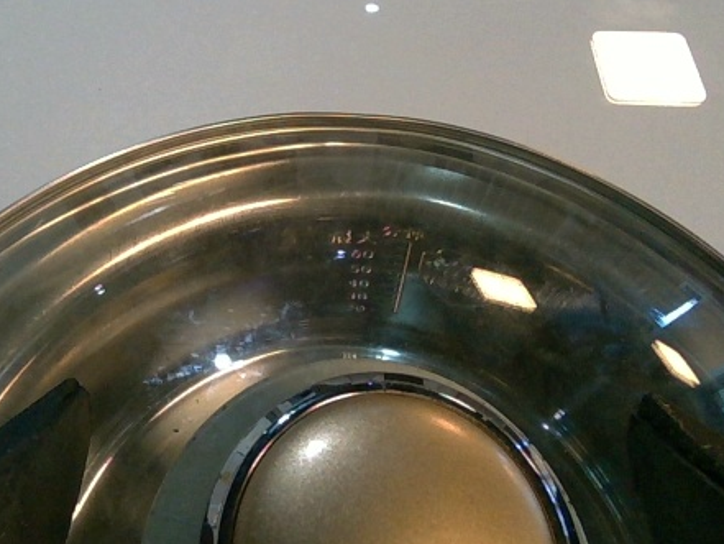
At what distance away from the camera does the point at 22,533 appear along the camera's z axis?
78 mm

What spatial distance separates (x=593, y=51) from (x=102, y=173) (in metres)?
0.367

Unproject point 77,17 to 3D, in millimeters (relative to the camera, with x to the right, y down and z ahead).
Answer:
(-195, -175, 432)

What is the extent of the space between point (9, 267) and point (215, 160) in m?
0.064

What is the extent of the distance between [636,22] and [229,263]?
0.387 meters

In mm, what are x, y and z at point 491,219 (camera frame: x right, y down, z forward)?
(37, -15, 196)

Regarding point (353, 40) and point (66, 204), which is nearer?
point (66, 204)

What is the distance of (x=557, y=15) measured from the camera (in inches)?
18.08

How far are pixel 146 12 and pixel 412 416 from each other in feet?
1.399

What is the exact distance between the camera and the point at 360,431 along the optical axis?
0.091 metres

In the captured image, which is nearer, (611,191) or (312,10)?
(611,191)

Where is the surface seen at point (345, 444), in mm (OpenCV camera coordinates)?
(-2, 23, 89)

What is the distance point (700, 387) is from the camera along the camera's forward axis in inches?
6.96

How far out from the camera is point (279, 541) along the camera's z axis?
0.083 meters

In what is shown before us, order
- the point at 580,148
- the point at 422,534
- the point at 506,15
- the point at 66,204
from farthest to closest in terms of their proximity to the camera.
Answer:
the point at 506,15, the point at 580,148, the point at 66,204, the point at 422,534

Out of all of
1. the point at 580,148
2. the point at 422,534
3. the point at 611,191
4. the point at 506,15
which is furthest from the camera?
the point at 506,15

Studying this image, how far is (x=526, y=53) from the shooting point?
1.434 ft

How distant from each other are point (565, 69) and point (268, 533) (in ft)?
1.341

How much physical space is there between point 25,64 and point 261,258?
311 millimetres

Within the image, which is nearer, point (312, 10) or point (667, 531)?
point (667, 531)

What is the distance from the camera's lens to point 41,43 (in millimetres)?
416

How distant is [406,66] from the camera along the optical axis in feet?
1.384

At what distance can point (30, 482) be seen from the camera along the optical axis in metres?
0.079
